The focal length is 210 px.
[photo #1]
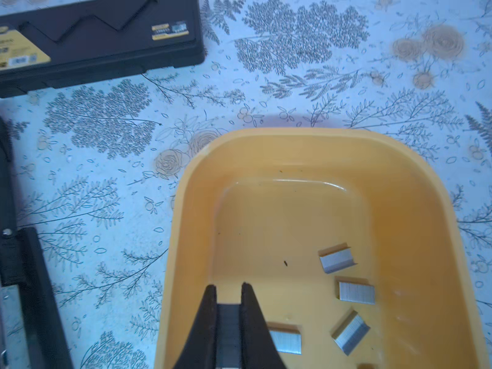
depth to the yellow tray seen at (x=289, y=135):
13.9 centimetres.
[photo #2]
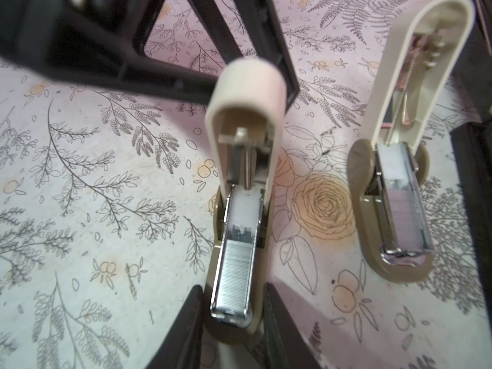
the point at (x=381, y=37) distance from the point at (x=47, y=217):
28.7 centimetres.
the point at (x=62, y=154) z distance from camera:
13.9 centimetres.
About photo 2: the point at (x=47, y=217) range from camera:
11.9 centimetres.
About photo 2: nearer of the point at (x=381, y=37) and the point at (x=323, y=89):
The point at (x=323, y=89).
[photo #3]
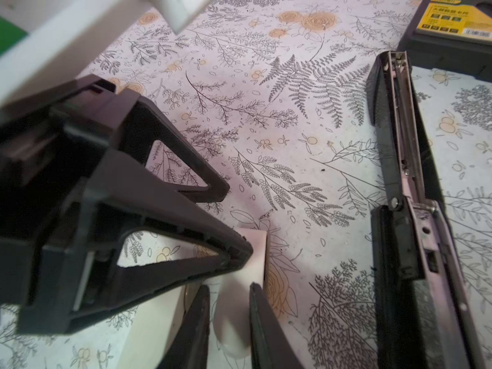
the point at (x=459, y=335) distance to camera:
10.2 centimetres.
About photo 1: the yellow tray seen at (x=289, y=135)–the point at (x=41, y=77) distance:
26.8 centimetres.
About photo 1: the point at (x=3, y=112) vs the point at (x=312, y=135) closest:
The point at (x=312, y=135).
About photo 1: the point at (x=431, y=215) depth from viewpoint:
13.6 centimetres.
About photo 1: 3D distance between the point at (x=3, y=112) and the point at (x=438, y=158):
45.9 centimetres.
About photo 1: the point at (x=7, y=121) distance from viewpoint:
21.0 centimetres.
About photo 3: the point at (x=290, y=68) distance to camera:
24.1 centimetres.
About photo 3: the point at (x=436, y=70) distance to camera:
21.8 centimetres.
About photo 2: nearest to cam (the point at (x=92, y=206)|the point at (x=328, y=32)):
The point at (x=92, y=206).
